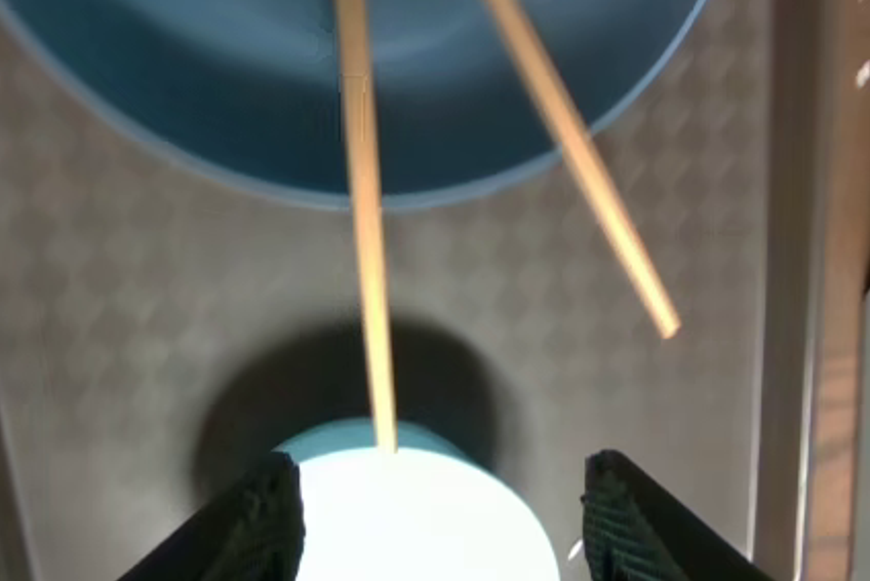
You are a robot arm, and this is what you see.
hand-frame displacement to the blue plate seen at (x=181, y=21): 2.9 in to the left, 1.8 in up, 5.2 in forward
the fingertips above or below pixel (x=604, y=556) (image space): above
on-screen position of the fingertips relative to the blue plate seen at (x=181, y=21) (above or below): below
